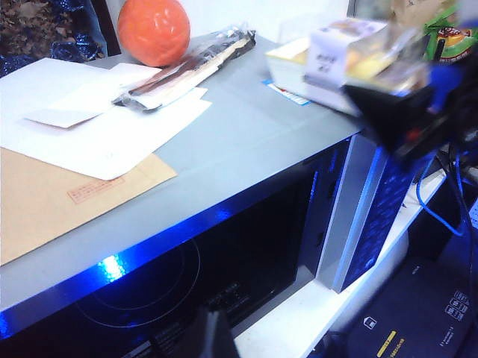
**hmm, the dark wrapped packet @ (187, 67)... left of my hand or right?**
Left.

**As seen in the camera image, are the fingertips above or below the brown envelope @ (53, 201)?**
Below.

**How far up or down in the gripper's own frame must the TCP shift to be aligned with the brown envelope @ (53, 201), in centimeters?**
Down by 3.9 centimeters.

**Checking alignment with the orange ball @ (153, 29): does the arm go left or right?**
Left.

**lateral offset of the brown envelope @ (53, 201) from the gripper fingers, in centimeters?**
Left by 11.6 centimeters.

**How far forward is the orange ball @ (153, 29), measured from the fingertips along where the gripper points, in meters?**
0.300 meters.

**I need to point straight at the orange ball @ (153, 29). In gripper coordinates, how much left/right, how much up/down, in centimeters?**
Left by 8.4 centimeters, up by 4.6 centimeters.

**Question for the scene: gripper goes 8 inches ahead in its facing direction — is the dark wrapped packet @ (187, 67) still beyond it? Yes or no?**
Yes.

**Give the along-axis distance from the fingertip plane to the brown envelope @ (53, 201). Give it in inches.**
4.7 inches.

